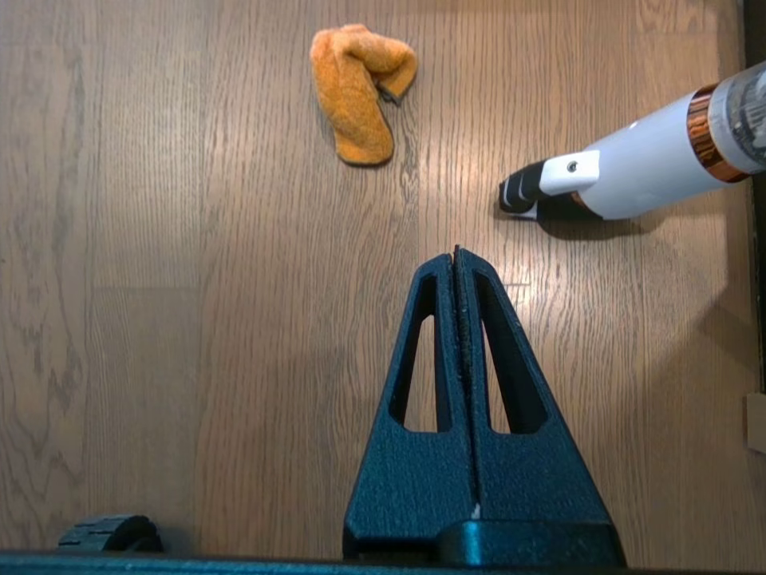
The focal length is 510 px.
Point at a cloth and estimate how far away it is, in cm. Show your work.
Location: (358, 92)
Edges: (336, 152), (372, 32)
Apparent span = √((372 − 336)² + (152 − 32)²) = 125 px
Actual span ≈ 13.2 cm
Depth = focal length × actual span ÷ apparent span = 510 × 13.2 ÷ 125 = 53.9 cm
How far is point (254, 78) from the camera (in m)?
0.611
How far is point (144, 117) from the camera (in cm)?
61.0
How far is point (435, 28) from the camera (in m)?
0.614
